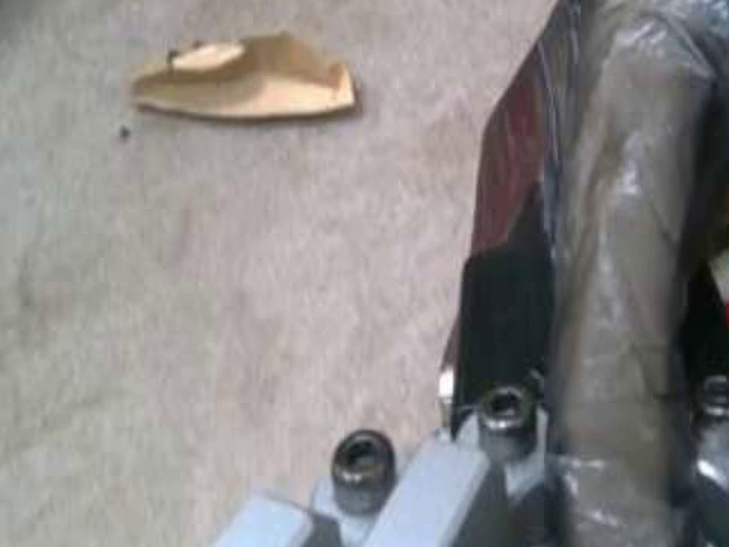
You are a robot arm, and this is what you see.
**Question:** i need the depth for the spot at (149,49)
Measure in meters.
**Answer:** 0.88 m

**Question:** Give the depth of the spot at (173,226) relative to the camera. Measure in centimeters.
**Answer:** 75 cm

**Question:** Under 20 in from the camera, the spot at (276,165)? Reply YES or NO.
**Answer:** NO

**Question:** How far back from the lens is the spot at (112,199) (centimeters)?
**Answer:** 78 cm

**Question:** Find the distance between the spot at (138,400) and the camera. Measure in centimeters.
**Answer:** 66 cm

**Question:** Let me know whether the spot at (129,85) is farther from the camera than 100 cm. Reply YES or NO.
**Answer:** NO

